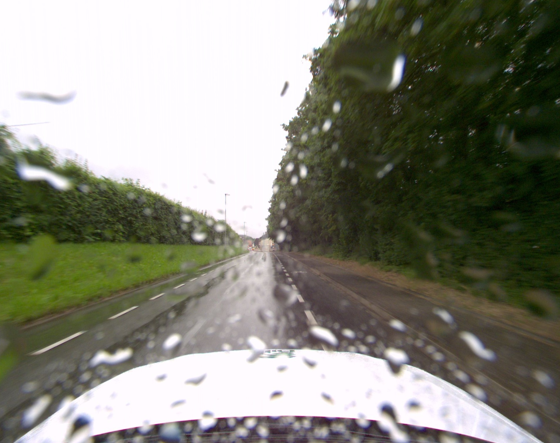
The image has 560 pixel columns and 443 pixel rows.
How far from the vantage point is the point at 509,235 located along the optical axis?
20.0 ft

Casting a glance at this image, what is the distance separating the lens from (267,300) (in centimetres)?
747

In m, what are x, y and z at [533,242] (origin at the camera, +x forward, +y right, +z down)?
(5.63, 4.72, 0.41)

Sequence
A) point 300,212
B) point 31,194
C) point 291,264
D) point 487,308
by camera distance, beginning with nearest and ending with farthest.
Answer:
point 487,308 < point 31,194 < point 291,264 < point 300,212

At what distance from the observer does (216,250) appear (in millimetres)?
34014

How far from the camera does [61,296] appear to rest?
6.71 m

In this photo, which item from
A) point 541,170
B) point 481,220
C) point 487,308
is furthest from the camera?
point 481,220

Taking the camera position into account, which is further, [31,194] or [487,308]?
[31,194]

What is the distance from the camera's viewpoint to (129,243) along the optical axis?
15.7 meters

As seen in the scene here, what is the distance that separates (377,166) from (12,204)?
11.4m

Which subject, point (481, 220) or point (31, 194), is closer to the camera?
point (481, 220)

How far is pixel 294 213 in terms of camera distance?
96.1 feet

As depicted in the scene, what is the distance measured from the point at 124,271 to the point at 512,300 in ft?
36.9

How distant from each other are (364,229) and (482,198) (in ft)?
29.1

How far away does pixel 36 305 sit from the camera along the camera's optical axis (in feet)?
18.8

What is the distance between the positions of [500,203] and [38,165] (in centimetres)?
1309

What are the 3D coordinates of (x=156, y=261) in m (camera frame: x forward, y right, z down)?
(14.28, -6.28, 2.02)

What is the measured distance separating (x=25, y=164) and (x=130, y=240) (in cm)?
802

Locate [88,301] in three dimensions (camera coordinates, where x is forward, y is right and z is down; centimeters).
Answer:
(722, -501, 206)

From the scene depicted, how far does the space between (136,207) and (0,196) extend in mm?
8694

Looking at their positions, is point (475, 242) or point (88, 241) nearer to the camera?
point (475, 242)

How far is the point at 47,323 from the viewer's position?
5806mm

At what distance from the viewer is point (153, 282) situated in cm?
1133
